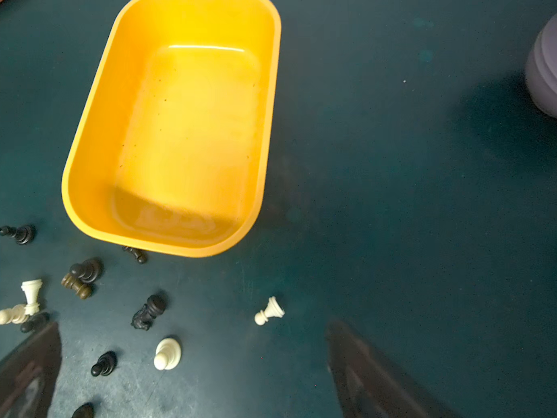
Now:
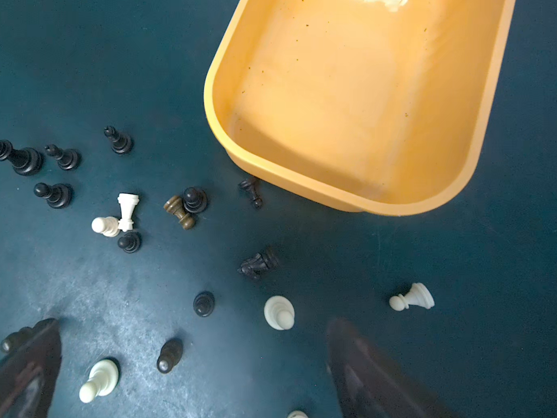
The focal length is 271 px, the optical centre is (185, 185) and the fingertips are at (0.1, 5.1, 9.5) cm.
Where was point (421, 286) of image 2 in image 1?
[274, 299]
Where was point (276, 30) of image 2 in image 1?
[142, 109]
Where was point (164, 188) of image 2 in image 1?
[65, 266]
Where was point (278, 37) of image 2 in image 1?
[144, 114]
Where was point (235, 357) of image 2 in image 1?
[139, 404]
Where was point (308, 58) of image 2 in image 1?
[169, 126]
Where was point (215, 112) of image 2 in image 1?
[72, 202]
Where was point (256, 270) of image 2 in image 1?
[144, 320]
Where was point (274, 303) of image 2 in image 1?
[161, 346]
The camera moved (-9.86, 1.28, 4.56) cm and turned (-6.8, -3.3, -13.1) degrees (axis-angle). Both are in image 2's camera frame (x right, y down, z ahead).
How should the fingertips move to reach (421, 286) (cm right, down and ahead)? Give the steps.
In image 1: (274, 299)
Lens distortion: small
Corrected for the turn = (274, 299) rotated by (6.8, 3.3, 13.1) degrees = (263, 283)
Parallax in x = 263 - 421 = -158 px
Pixels from centre = 263 - 185 = 78 px
Depth = (focal length * move right - pixels from centre * move ahead) / parallax = (271 * (-9.86) - 78 * 4.56) / (-158) = (-2672.06 - 355.68) / (-158) = -3027.74 / (-158) = 19.2 cm
Right of the camera ≈ 16.8 cm
Down from the camera ≈ 6.7 cm
Offset = (right, down, depth) - fingertips = (16.8, 6.7, 19.2) - (0.1, 5.1, 9.5) = (16.7, 1.6, 9.7) cm
Is that point where the fingertips would close? no
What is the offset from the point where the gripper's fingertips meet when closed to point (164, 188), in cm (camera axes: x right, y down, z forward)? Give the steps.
In image 1: (65, 266)
Lens distortion: small
Corrected for the turn = (65, 266) rotated by (6.8, 3.3, 13.1) degrees = (75, 205)
Parallax in x = 75 - 164 = -89 px
Pixels from centre = 75 - 185 = -110 px
Depth = (focal length * move right - pixels from centre * move ahead) / parallax = (271 * (-9.86) - (-110) * 4.56) / (-89) = (-2672.06 - (-501.6)) / (-89) = -2170.46 / (-89) = 24.4 cm
Right of the camera = (x - centre x) * depth / focal length = (164 - 185) * 24.4 / 271 = -1.9 cm
Down from the camera = (y - centre y) * depth / focal length = (188 - 185) * 24.4 / 271 = 0.3 cm
Offset = (right, down, depth) - fingertips = (-1.9, 0.3, 24.4) - (0.1, 5.1, 9.5) = (-2.0, -4.8, 14.9) cm
Is that point where the fingertips would close? no
